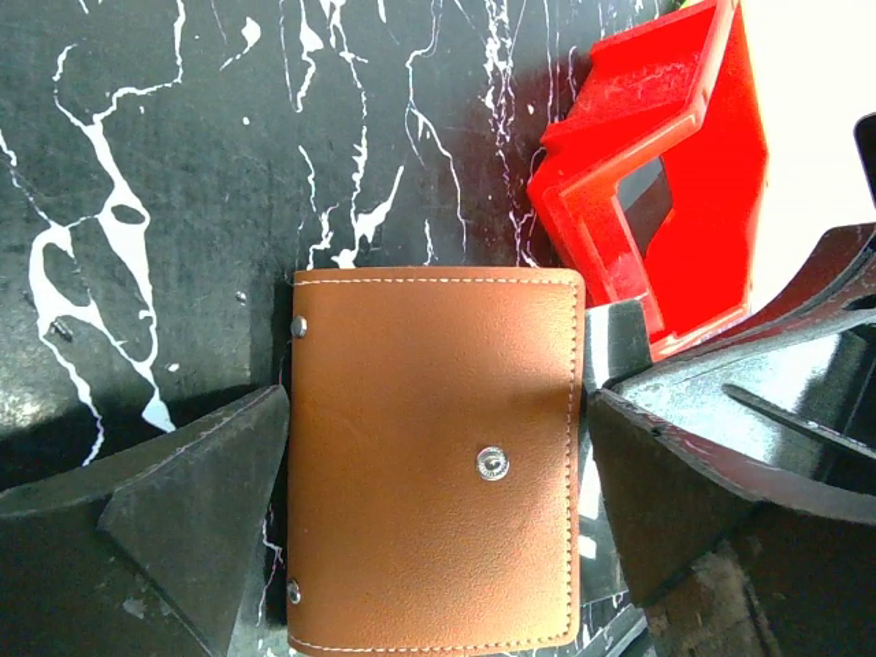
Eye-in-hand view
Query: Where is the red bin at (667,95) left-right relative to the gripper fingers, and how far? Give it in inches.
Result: 3.9 in to the right
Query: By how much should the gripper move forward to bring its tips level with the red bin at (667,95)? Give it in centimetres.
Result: 14.6 cm
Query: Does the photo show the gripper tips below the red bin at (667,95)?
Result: yes
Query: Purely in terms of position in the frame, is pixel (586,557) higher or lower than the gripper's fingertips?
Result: lower
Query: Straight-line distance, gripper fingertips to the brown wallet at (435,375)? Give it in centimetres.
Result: 1.0 cm
